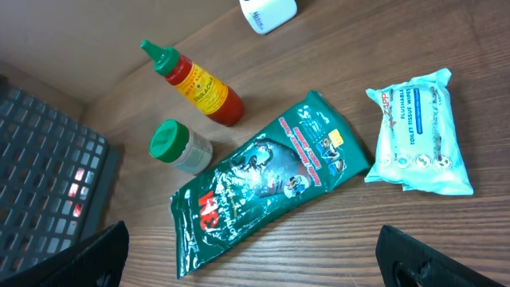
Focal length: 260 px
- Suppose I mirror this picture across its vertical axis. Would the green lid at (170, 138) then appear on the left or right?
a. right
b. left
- a
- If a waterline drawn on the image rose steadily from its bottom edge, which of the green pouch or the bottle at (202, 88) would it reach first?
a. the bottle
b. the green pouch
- b
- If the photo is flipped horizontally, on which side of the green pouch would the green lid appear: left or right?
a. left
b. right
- b
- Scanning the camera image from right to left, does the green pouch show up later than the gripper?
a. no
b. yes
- a
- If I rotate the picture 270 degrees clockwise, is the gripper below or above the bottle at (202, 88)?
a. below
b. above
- b
